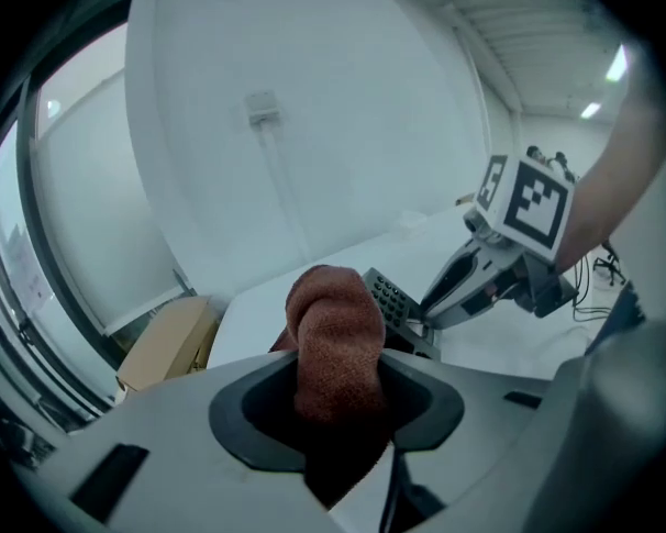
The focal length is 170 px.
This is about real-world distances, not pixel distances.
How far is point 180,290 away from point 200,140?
0.653 m

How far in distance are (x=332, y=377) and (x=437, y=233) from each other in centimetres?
59.1

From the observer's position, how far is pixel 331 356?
3.09 inches

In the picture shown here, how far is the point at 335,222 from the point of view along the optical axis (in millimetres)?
553

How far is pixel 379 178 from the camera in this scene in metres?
0.562

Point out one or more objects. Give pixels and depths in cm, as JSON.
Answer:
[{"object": "bunched rust-brown cloth", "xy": [333, 344], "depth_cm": 8.0}]

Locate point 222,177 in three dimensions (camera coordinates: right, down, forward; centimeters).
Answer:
(-29.5, -24.0, 36.6)

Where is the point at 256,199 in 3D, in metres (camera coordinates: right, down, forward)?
(-0.217, -0.192, 0.430)

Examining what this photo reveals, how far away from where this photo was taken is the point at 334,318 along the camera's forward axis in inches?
3.27

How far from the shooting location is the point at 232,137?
1.120 ft

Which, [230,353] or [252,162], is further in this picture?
[252,162]

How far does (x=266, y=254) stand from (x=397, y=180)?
561 mm

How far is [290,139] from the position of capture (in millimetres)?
414

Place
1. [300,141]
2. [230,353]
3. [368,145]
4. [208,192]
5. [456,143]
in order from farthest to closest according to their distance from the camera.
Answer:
[456,143], [368,145], [300,141], [208,192], [230,353]

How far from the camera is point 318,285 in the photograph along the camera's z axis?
9.4 cm

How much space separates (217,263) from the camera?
0.415 metres

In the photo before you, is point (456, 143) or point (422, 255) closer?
point (422, 255)

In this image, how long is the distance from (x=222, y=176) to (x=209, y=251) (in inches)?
8.13
